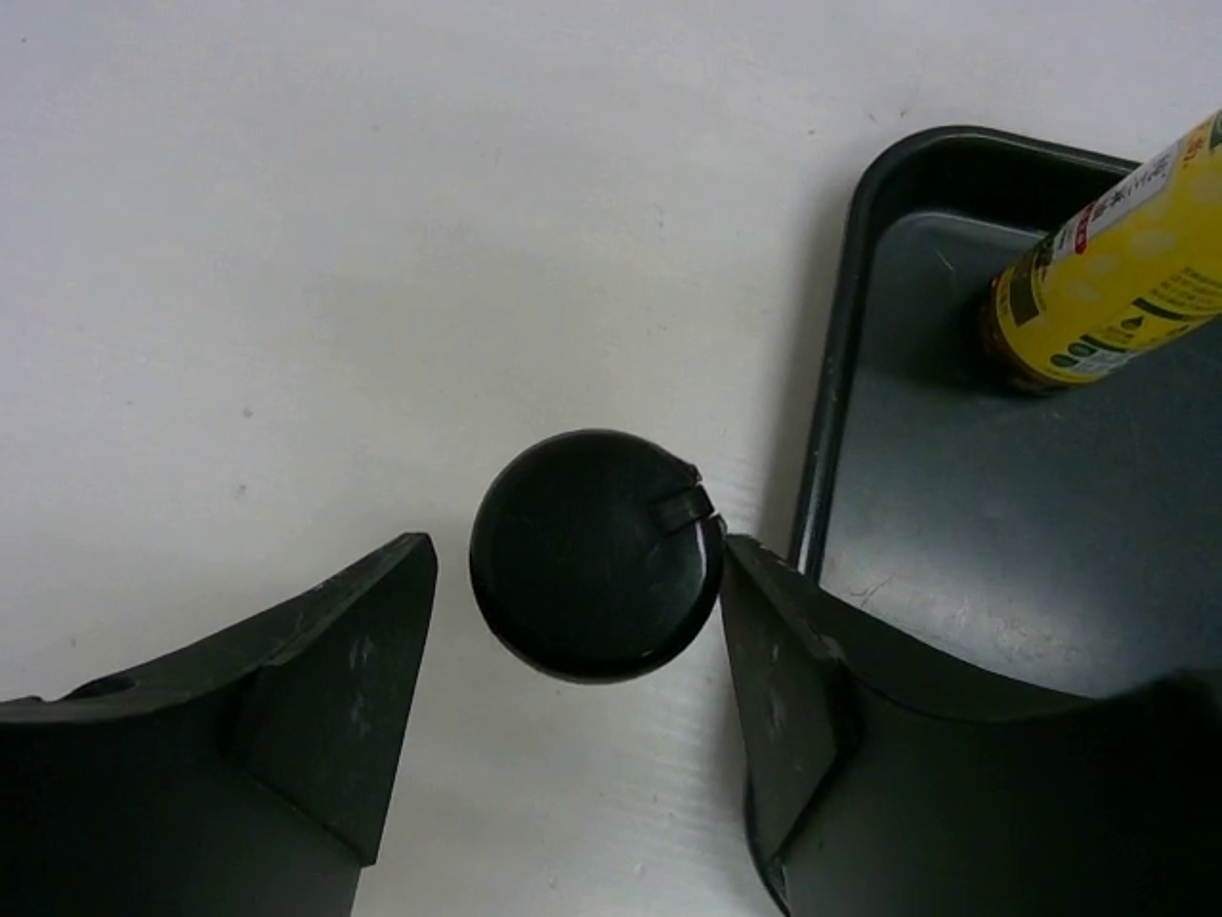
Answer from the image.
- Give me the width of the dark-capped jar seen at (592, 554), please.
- Maybe 1.6 in.
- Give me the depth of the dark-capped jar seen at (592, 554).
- Roughly 4.7 in from the viewpoint.
